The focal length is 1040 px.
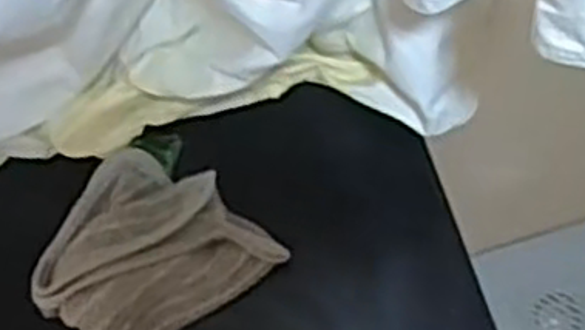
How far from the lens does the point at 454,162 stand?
4.348 feet

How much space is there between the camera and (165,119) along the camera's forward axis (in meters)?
0.62

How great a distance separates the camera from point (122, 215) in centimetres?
56.8

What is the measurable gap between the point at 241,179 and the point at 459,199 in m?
0.53

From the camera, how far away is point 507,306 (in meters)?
1.39

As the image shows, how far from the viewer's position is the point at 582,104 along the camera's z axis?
4.580 ft

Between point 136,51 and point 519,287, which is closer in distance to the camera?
point 136,51

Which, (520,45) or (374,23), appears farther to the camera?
(520,45)

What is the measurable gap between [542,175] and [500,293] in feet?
0.56

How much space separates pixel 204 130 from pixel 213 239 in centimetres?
30.5

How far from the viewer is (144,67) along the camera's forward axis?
0.61m

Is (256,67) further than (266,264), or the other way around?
(266,264)

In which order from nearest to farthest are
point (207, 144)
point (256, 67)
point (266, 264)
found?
point (256, 67)
point (266, 264)
point (207, 144)

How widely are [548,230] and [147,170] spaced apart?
0.94m

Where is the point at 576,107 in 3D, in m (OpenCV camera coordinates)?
(0.383, -0.078, 1.395)

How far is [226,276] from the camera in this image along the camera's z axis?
0.58 metres

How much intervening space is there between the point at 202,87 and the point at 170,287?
0.360 ft

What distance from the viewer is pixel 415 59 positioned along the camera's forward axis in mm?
566

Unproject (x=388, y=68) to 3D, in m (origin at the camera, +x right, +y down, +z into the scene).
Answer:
(0.054, -0.054, 0.584)

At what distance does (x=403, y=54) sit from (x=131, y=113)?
0.17 meters

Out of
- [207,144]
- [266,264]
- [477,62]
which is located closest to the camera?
[266,264]

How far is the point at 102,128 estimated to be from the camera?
2.037 ft

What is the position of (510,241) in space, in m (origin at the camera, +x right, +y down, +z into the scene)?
(0.294, 0.103, 1.392)
